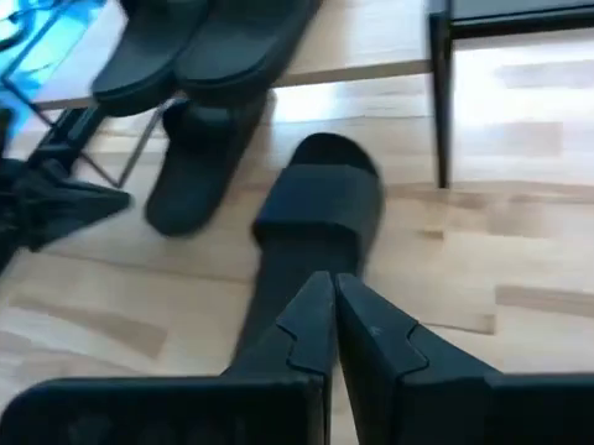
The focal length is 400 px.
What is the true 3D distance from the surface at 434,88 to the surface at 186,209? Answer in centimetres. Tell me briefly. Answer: Best guess: 27.9 centimetres.
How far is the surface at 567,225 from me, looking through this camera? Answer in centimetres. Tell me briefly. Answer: Close to 33.1 centimetres.
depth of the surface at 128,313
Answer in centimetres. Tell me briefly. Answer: Looks like 42.5 centimetres.
